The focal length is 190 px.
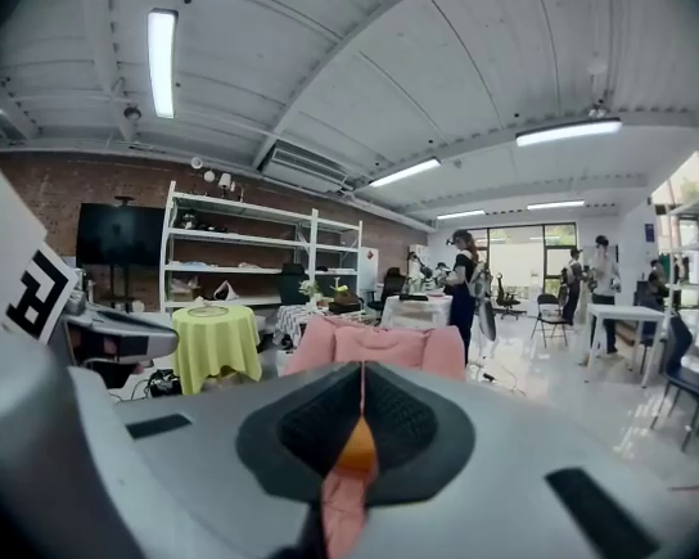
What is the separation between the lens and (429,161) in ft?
6.771

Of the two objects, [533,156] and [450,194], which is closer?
[533,156]

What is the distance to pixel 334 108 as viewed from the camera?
169.9 centimetres

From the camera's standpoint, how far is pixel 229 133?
199.7 cm

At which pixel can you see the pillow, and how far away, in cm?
(379, 345), 74.2 cm

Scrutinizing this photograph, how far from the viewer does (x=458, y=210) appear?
4.148m

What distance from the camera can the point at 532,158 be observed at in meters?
1.862

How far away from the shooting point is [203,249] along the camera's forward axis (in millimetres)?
2429

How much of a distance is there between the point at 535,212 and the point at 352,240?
14.977ft

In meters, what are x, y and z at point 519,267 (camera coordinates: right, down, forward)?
(4.299, -0.217, 3.873)

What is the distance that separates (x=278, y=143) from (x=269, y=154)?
338mm

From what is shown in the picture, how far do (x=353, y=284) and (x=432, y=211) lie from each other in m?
2.841

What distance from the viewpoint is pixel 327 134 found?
217.5 cm

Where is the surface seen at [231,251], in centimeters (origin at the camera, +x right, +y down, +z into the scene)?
(-177.1, -39.7, 268.8)

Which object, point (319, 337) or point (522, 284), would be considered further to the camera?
point (522, 284)

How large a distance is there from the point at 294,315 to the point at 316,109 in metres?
2.213

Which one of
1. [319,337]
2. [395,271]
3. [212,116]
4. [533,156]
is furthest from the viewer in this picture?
[395,271]

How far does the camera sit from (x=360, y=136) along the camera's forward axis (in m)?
2.194
